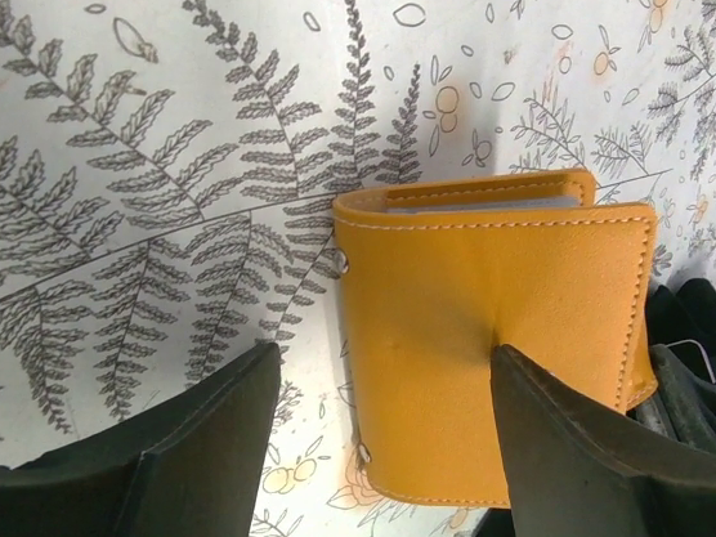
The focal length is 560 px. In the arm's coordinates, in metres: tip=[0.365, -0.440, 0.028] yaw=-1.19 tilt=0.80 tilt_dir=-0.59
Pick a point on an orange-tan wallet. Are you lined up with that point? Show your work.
Orange-tan wallet: pixel (471, 277)
Spot straight below the gripper: (375, 346)
Offset right in the image ≈ 0.017 m
Offset up in the image ≈ 0.022 m
Image right, in the arm's axes = (cos(yaw), sin(yaw)) = (cos(-1.19), sin(-1.19)) = (0.372, -0.928)
Image up, in the arm's axes = (-sin(yaw), cos(yaw)) = (0.928, 0.372)
Move = offset right * image right + offset up * image up = 0.017 * (0.372, -0.928) + 0.022 * (0.928, 0.372) = (0.027, -0.008) m
Goal = tip + move = (0.365, -0.440) + (0.027, -0.008) = (0.392, -0.448) m
Distance to move = sqrt(0.027^2 + (-0.008)^2) = 0.028 m
Lined up (within 0.02 m)? 0.028 >= 0.02, so no
